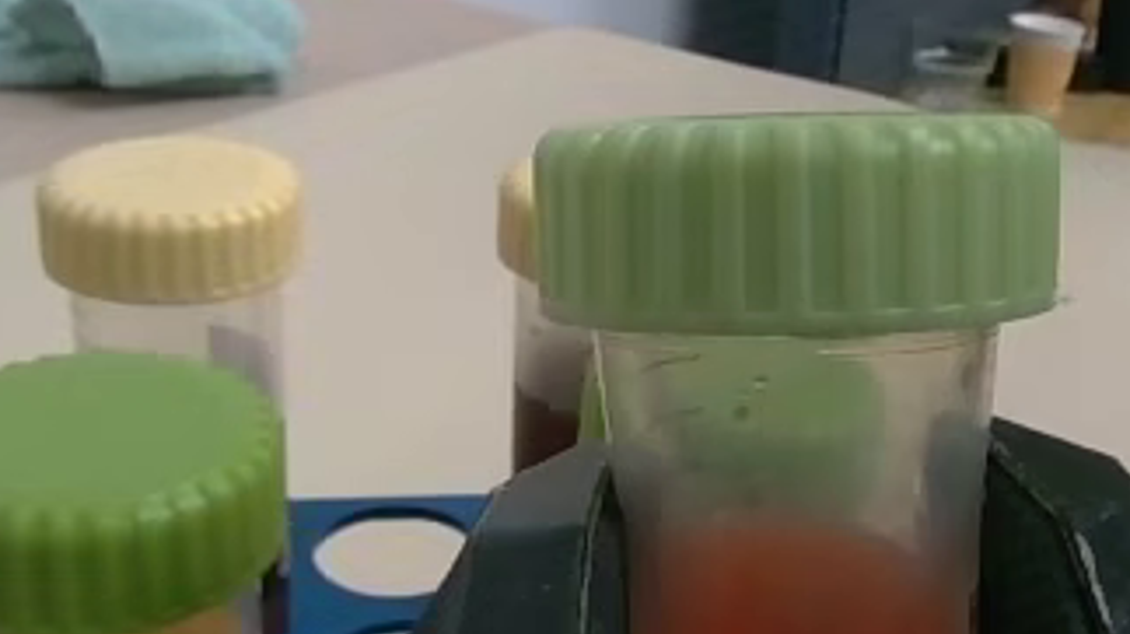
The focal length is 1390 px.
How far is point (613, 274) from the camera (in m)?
0.080
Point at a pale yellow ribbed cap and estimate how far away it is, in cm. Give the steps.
Location: (152, 222)
Edges: (40, 218), (299, 218)
Size in the image = 299 - 40 = 259 px
True size: about 3.2 cm
Depth = focal length * true size / size in the image = 1390 * 3.2 / 259 = 17.2 cm
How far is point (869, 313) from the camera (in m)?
0.077
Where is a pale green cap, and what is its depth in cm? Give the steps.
Location: (750, 222)
Edges: (548, 233), (1058, 221)
Size in the image = sqrt((1058 - 548)^2 + (233 - 221)^2) = 510 px
True size: about 3.0 cm
Depth = focal length * true size / size in the image = 1390 * 3.0 / 510 = 8.2 cm
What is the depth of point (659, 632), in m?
0.089
